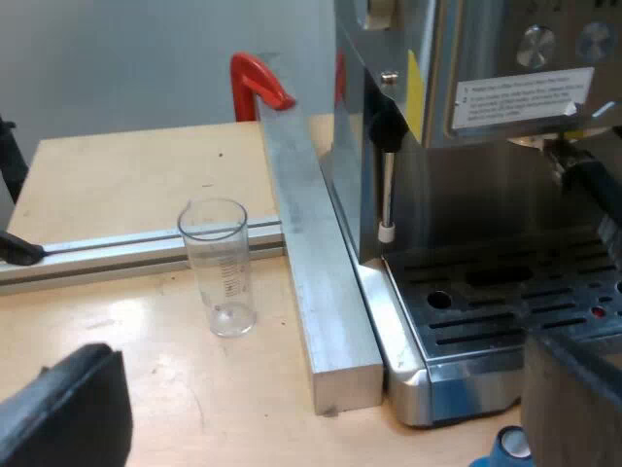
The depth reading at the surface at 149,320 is 20.3 in.
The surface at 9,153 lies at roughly 34.0 in from the camera.
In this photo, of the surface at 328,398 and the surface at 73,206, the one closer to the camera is the surface at 328,398.
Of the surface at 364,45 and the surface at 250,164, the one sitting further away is the surface at 250,164.
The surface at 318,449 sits 16.5 in from the camera.
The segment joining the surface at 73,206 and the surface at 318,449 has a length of 15.4 in.
